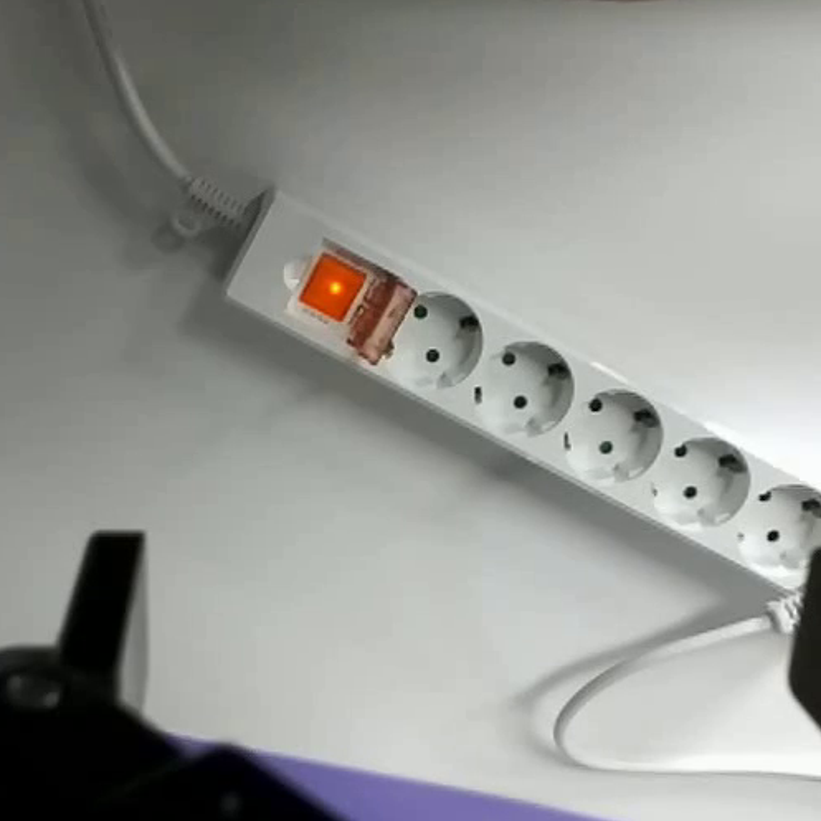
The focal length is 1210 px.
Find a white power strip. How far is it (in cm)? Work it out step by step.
Location: (357, 303)
Opposite edges: (545, 468), (601, 363)
Size in pixels = sqrt((601 - 545)^2 + (468 - 363)^2) = 119 px
True size: about 4.8 cm
Distance from the camera = focal length * true size / size in pixels = 1210 * 4.8 / 119 = 48.8 cm
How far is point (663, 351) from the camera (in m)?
0.519
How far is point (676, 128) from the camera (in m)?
0.494
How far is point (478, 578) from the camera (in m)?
0.547
